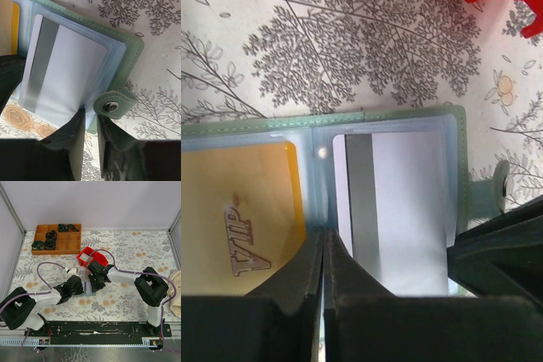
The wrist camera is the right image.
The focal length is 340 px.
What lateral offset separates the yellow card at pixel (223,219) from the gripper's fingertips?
4.2 cm to the left.
